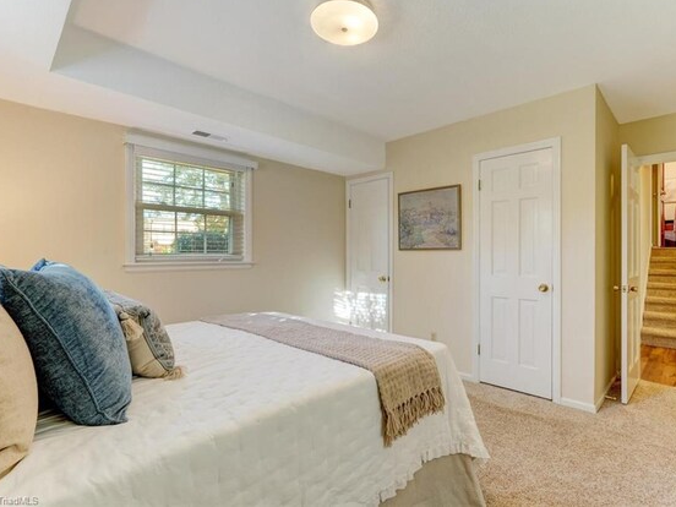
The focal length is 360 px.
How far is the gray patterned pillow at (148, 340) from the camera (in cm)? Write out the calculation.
Edges: (105, 292), (182, 375)
Physical span ~ 41.0 cm
Span in the image = sqrt((182 - 105)**2 + (375 - 292)**2) = 113 px
Depth = focal length * physical span / span in the image = 360 * 41.0 / 113 = 130.6 cm
